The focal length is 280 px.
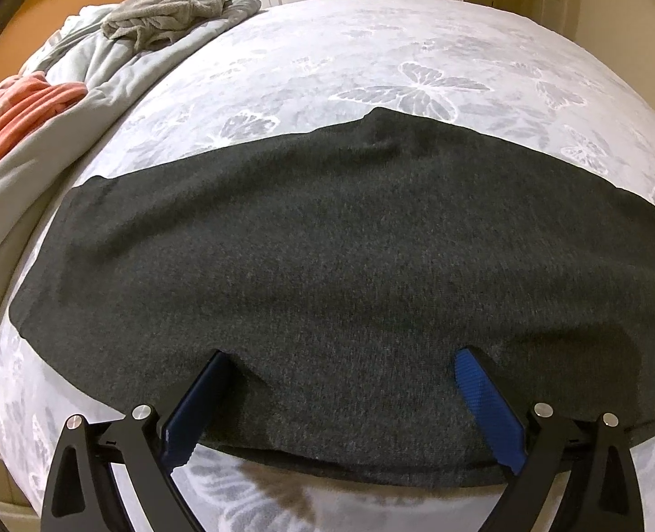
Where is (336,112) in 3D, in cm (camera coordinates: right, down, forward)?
(0.6, -13.4, 22.0)

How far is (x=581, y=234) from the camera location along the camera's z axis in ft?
0.392

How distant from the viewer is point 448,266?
12.3cm

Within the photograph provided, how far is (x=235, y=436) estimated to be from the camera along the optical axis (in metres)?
0.099

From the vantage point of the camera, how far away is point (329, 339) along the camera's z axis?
114 mm

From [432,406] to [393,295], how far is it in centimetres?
5.1

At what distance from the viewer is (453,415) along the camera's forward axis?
0.091 m

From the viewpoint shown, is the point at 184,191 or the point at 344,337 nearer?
the point at 344,337

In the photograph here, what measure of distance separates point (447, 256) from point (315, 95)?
217 millimetres

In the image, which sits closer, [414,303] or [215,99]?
[414,303]

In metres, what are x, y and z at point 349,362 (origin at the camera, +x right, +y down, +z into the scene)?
(0.009, 0.039, 0.108)

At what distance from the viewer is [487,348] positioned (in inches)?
3.99

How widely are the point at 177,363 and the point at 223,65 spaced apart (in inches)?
19.91

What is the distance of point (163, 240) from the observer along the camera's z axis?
14.9 cm

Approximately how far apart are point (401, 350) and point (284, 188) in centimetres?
10.8

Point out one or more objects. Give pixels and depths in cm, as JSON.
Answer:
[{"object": "pale grey butterfly-print cover", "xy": [385, 60], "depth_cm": 28.0}, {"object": "dark charcoal knit pants", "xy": [340, 251], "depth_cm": 13.4}]

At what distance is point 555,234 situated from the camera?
0.122 m

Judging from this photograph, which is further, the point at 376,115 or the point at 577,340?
the point at 376,115
